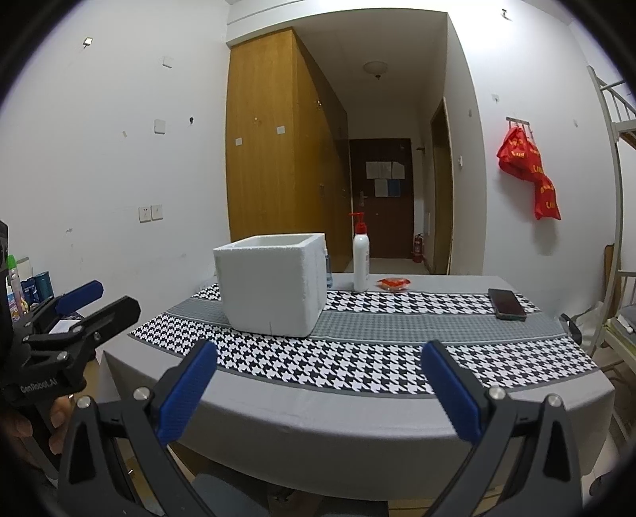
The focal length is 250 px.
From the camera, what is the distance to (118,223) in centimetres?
90.4

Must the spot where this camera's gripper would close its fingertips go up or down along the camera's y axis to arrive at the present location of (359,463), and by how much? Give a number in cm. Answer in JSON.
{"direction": "down", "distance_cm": 18.7}

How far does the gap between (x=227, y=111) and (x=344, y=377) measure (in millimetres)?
2091

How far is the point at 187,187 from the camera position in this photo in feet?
4.480

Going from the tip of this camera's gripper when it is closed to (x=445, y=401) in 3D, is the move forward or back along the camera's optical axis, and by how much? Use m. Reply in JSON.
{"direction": "back", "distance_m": 0.050}

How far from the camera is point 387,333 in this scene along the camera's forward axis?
0.417 meters

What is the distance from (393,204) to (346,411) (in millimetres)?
4009

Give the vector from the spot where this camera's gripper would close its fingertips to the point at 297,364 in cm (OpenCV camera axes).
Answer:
(-3.3, 10.5, 22.0)

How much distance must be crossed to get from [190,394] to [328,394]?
0.785 ft

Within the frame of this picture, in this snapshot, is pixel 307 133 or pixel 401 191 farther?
pixel 401 191

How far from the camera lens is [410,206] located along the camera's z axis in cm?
377.3

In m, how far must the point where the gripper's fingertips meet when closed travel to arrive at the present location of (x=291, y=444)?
0.201

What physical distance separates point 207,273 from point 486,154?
2.048m

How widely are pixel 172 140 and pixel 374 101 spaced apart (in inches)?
125.98

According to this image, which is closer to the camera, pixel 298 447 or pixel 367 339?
pixel 298 447

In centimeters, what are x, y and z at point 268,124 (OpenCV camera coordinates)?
(-37.3, -107.8, 154.4)

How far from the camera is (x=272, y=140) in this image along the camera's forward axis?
1573 mm

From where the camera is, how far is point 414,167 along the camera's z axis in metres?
3.561

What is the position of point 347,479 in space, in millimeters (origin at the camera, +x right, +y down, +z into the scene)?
(36, 263, 221)

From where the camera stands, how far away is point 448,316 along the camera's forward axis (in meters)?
0.448

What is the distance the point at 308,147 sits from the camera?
1.844 m

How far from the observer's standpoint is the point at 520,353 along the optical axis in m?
0.285

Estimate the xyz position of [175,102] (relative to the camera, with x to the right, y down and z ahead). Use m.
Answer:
(-0.925, -1.091, 1.088)

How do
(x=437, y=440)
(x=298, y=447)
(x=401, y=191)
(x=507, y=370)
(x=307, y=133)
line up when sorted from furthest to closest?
1. (x=401, y=191)
2. (x=307, y=133)
3. (x=507, y=370)
4. (x=298, y=447)
5. (x=437, y=440)

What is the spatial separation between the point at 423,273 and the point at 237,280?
3.228 metres

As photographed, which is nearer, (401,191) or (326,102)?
(326,102)

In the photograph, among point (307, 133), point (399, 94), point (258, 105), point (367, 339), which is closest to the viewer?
point (367, 339)
